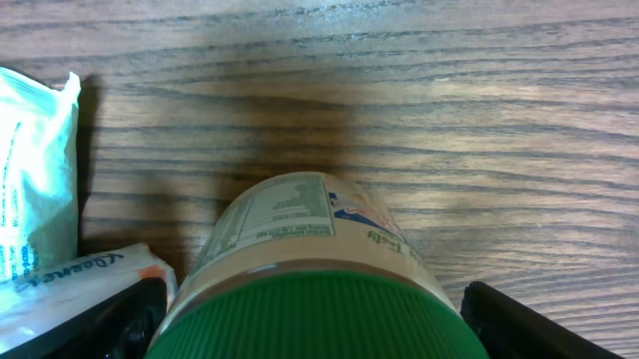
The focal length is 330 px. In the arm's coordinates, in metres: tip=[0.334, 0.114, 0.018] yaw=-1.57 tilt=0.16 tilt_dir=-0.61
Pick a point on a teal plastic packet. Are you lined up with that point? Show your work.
Teal plastic packet: at (38, 109)
Where the gripper would land: (310, 252)
Error right in the picture: about -0.074 m
Error up in the picture: about 0.054 m
Picture right, in the arm's axes = (cos(yaw), sin(yaw)) = (cos(-1.57), sin(-1.57)) = (0.001, -1.000)
Picture up, in the arm's axes = (-sin(yaw), cos(yaw)) = (1.000, 0.001)
Move = error right * picture right + error up * picture up = -0.074 * (0.001, -1.000) + 0.054 * (1.000, 0.001) = (0.054, 0.074) m
Goal = tip + move = (0.334, 0.114) + (0.054, 0.074) = (0.388, 0.188) m
Distance to move = sqrt(0.054^2 + 0.074^2) = 0.092 m
Lined up (within 0.02 m)? 0.092 >= 0.02, so no
